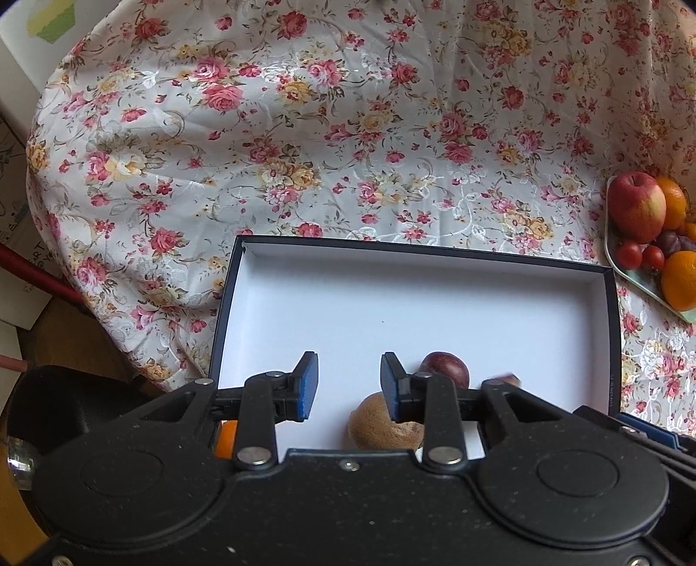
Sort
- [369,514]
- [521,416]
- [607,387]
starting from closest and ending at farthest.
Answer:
[369,514]
[521,416]
[607,387]

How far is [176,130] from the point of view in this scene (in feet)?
0.636

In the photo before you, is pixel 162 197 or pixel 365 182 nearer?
pixel 162 197

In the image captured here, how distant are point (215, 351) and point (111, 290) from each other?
116 millimetres

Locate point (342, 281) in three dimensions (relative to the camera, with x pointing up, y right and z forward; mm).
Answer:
(2, -8, 270)

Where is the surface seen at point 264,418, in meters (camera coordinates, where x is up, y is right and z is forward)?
(-0.034, -0.022, 0.075)

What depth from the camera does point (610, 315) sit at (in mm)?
210

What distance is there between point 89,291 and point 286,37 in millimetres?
265

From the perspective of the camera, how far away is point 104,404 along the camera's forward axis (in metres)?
0.427

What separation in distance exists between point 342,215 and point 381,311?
99 millimetres

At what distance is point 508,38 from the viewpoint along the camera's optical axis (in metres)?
0.215

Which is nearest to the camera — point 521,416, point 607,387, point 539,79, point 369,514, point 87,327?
point 369,514

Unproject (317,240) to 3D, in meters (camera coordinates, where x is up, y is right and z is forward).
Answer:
(0.032, -0.026, 0.243)

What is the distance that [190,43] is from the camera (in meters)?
0.173

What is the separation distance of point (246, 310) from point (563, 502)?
263 millimetres

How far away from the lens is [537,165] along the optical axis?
30.2 centimetres

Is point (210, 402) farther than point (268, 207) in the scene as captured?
No

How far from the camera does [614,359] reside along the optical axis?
0.198 metres

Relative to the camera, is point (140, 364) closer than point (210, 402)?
No

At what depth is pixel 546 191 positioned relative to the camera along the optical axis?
0.304 metres

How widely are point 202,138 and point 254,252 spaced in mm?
106

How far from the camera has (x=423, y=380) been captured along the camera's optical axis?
102 mm

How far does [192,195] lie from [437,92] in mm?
245
